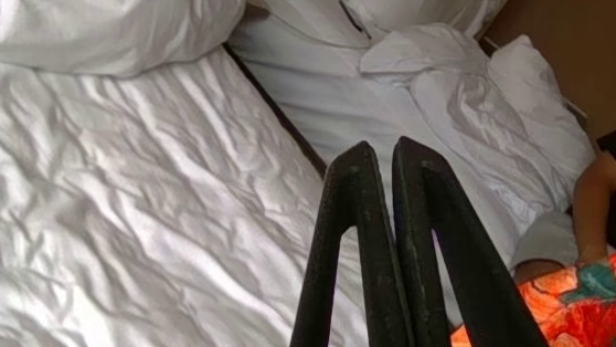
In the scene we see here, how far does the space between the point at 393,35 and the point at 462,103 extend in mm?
247

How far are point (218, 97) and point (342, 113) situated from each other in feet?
2.66

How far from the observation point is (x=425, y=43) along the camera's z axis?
73.20 inches

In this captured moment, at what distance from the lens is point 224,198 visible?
0.90 m

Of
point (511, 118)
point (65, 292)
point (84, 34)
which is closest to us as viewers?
point (65, 292)

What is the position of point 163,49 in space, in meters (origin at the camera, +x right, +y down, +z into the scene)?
(-0.203, -0.174, 1.013)

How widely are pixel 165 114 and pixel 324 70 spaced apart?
1.01 metres

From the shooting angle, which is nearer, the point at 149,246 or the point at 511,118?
the point at 149,246

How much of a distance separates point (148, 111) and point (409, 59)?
3.233 feet

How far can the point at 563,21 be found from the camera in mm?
3036

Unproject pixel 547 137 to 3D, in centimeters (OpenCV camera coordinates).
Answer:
(66.4, -9.9, 197.7)

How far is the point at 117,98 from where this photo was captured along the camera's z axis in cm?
94.6

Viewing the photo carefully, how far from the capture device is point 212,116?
1.07m

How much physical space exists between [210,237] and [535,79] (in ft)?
4.91

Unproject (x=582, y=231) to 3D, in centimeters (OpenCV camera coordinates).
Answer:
(62.8, 13.4, 161.8)

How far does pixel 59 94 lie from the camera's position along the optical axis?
862 millimetres

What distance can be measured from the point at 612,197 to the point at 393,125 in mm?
564

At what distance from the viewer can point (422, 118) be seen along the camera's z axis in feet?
5.87

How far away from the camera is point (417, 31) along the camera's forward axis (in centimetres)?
190.5

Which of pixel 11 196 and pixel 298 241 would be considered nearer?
pixel 11 196

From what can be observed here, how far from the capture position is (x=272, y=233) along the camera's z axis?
2.986 feet

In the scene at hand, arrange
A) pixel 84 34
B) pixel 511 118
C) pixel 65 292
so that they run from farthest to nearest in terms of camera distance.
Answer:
pixel 511 118, pixel 84 34, pixel 65 292
